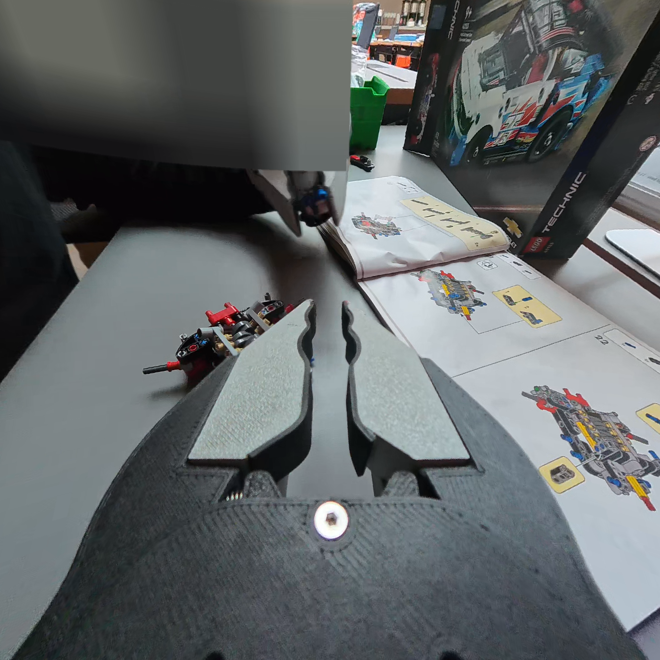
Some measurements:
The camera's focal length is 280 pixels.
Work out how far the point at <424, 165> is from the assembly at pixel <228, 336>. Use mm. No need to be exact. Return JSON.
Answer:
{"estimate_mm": 538}
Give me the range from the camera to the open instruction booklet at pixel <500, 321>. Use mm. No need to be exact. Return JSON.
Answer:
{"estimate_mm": 245}
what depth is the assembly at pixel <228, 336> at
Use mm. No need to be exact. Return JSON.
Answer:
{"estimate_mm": 197}
